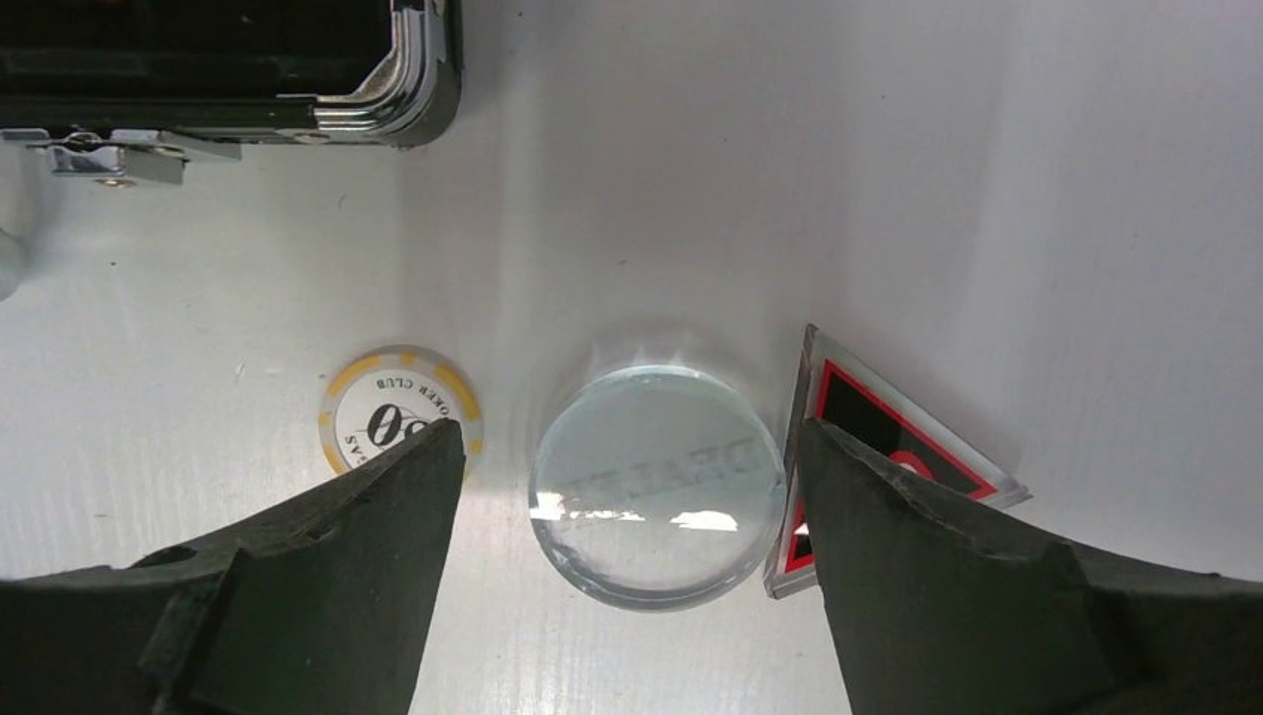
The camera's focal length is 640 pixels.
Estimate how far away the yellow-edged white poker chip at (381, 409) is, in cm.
16.0
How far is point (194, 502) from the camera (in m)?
0.164
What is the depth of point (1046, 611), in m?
0.060
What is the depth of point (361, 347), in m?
0.155
